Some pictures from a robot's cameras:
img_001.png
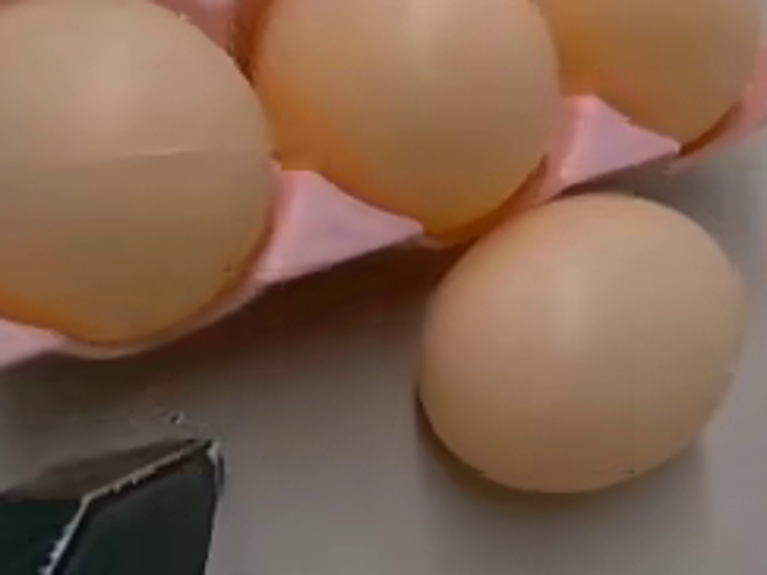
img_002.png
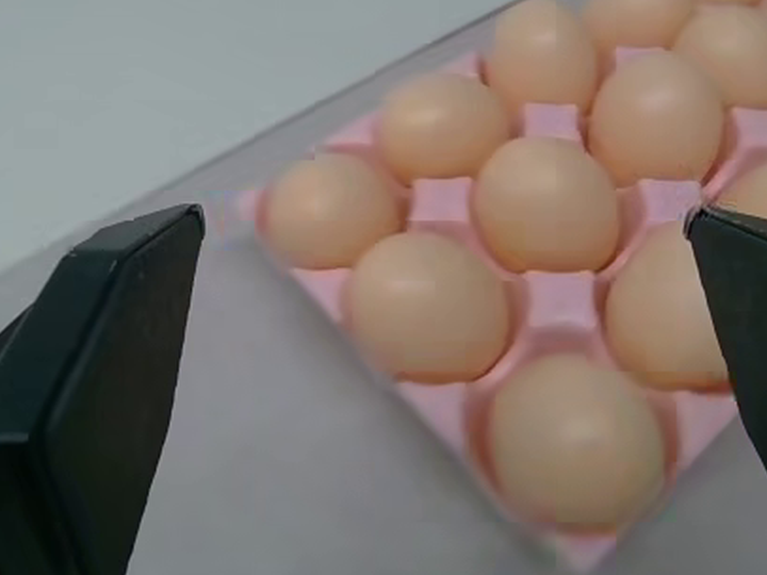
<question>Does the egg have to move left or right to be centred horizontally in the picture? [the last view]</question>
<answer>left</answer>
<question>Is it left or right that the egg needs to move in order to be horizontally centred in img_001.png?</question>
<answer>left</answer>
